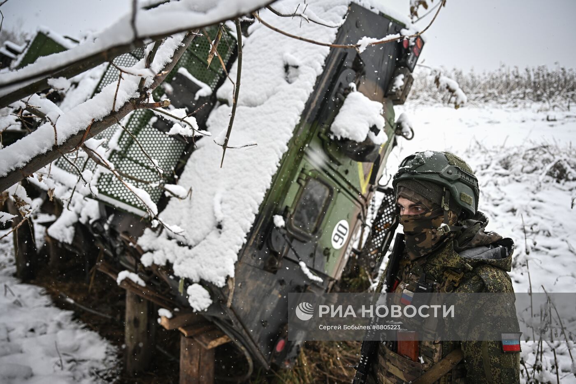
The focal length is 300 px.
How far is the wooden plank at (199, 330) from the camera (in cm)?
305.3
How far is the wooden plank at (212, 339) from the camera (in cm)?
299.0
